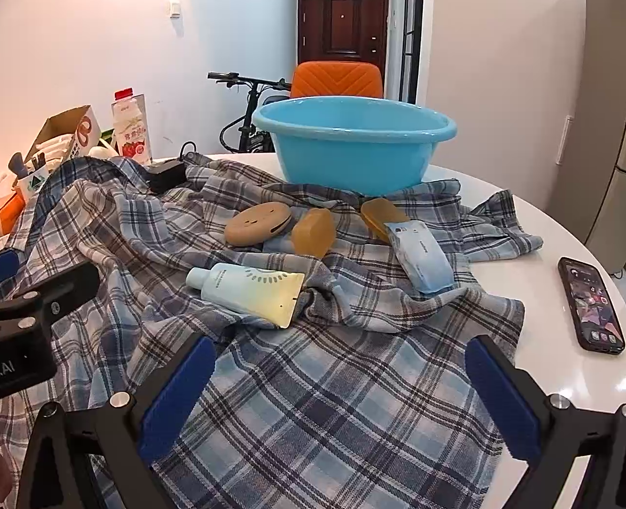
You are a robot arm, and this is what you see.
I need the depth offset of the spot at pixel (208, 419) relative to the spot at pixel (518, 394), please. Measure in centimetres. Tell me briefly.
10.7 centimetres more distance.

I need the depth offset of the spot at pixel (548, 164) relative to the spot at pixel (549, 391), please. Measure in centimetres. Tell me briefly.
117.4 centimetres more distance.

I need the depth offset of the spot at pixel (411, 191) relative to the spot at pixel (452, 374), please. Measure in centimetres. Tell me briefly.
18.1 centimetres more distance.

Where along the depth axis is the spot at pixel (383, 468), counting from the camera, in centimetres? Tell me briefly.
Approximately 14.7 centimetres.

